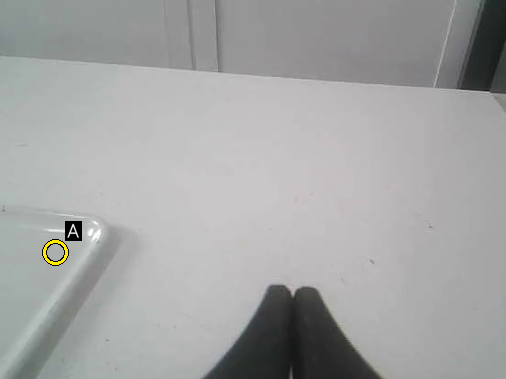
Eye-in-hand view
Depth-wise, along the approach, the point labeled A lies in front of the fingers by 23 cm.
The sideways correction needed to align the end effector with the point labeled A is 19 cm to the left.
